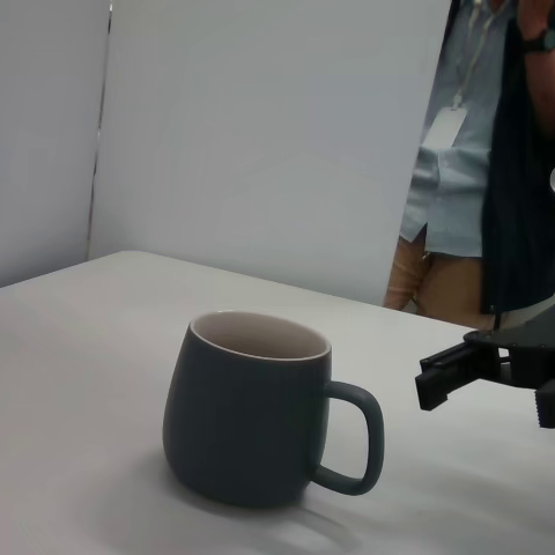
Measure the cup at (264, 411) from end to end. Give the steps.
Real size ~ 12.0 cm
Edge pixels: (168, 398), (383, 429)
Apparent size = sqrt((383 - 168)**2 + (429 - 398)**2) = 217 px
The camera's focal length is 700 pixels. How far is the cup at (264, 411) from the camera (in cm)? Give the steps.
Depth = focal length * real size / apparent size = 700 * 12.0 / 217 = 38.7 cm
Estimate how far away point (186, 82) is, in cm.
88.0
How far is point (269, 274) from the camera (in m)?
0.91
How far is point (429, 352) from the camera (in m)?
0.71
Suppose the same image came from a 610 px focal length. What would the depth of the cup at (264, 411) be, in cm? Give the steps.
Depth = focal length * real size / apparent size = 610 * 12.0 / 217 = 33.7 cm
